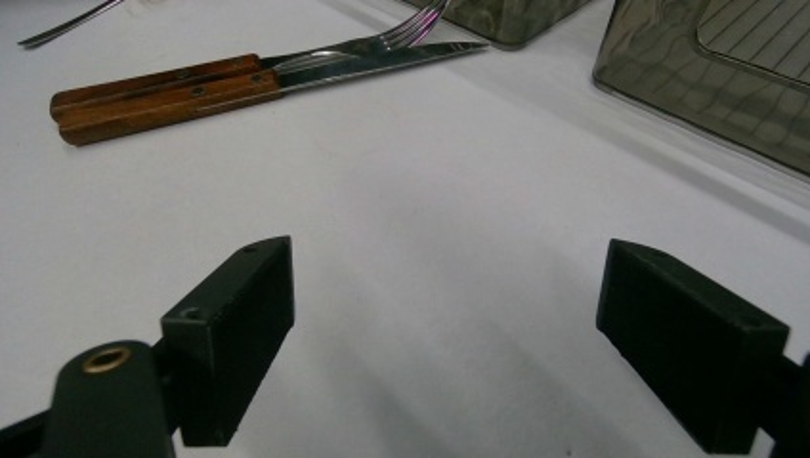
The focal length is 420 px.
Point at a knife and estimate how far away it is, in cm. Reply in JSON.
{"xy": [125, 107], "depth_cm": 18.8}
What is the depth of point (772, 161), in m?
0.161
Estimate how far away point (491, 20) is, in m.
0.211
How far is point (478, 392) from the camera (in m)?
0.113
